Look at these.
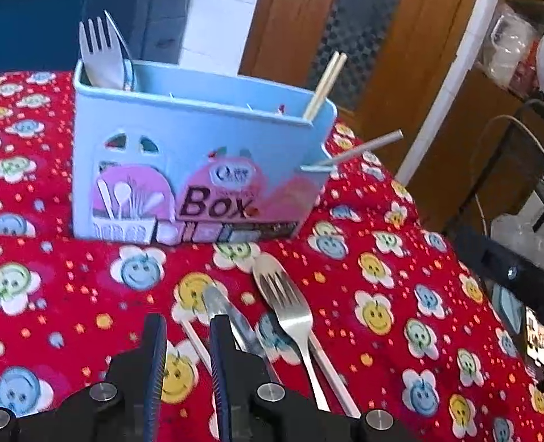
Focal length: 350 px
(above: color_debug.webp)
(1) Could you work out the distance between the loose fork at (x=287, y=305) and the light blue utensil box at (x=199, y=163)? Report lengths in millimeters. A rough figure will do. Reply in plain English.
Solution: A straight line from the loose fork at (x=287, y=305) to the light blue utensil box at (x=199, y=163) would be 106mm long.
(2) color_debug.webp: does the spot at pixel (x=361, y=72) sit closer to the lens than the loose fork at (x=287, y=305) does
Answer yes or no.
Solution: no
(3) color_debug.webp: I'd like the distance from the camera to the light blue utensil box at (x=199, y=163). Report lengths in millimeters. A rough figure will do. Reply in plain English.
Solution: Seen from the camera, the light blue utensil box at (x=199, y=163) lies at a depth of 207mm.
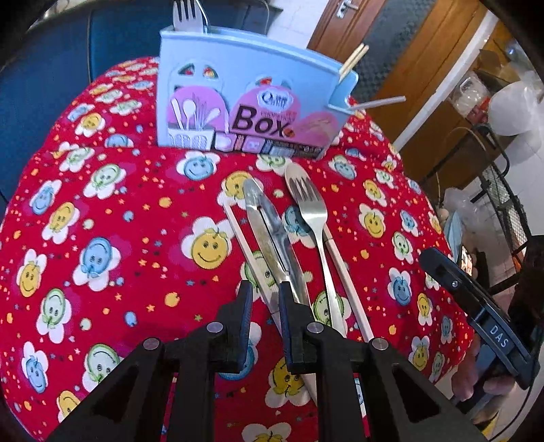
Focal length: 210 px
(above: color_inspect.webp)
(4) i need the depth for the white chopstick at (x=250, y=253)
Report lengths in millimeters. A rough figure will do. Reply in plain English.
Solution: The white chopstick at (x=250, y=253) has a depth from the camera of 142mm.
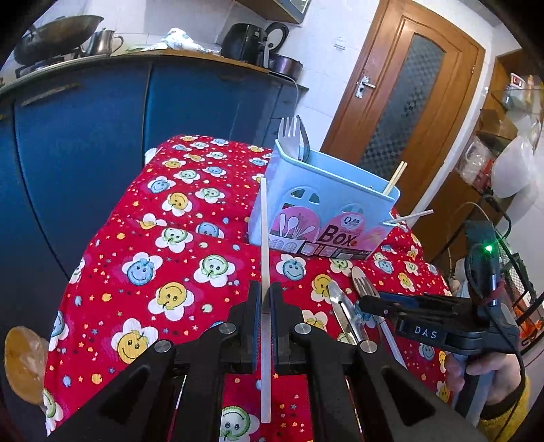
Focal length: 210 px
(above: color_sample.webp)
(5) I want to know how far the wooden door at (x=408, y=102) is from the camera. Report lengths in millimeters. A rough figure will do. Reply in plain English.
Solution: The z-distance from the camera to the wooden door at (x=408, y=102) is 976mm.
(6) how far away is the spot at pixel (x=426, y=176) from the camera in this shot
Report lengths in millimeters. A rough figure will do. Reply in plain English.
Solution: The distance between the camera and the spot at pixel (x=426, y=176) comes out to 1170mm.
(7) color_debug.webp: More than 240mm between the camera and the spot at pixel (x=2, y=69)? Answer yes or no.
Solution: yes
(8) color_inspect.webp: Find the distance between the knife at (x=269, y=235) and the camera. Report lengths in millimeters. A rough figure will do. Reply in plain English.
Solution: From the lens, the knife at (x=269, y=235) is about 155mm away.
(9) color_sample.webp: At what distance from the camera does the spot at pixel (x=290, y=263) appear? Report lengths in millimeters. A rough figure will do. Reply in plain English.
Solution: From the lens, the spot at pixel (x=290, y=263) is about 236mm away.
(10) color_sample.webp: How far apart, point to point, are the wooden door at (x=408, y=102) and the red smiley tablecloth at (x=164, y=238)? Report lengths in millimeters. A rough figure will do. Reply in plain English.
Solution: The straight-line distance between the wooden door at (x=408, y=102) and the red smiley tablecloth at (x=164, y=238) is 1592mm.
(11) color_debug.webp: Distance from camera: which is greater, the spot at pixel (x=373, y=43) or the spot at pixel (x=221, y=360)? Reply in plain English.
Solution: Depth comparison of the spot at pixel (x=373, y=43) and the spot at pixel (x=221, y=360): the farther is the spot at pixel (x=373, y=43).
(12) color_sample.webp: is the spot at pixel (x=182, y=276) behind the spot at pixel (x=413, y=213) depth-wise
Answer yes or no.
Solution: no
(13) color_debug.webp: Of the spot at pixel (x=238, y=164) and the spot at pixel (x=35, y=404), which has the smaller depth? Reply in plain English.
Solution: Of the two, the spot at pixel (x=238, y=164) and the spot at pixel (x=35, y=404), the one nearest the camera is the spot at pixel (x=35, y=404).
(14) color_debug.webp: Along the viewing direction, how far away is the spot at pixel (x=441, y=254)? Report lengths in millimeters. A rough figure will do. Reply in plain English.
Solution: From the look of it, the spot at pixel (x=441, y=254) is 365mm from the camera.
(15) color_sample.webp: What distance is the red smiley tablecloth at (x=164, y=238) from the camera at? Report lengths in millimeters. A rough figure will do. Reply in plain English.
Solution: Measured from the camera, the red smiley tablecloth at (x=164, y=238) is 207mm away.
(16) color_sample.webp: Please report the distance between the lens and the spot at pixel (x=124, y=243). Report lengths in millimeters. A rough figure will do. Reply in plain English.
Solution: The distance between the camera and the spot at pixel (x=124, y=243) comes out to 182mm.
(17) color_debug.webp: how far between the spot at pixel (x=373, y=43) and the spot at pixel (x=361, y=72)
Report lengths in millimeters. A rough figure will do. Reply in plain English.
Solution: The actual distance between the spot at pixel (x=373, y=43) and the spot at pixel (x=361, y=72) is close to 146mm.
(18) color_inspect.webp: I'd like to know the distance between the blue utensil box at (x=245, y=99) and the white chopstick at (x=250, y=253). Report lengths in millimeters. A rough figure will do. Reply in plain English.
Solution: The blue utensil box at (x=245, y=99) and the white chopstick at (x=250, y=253) are 121mm apart.
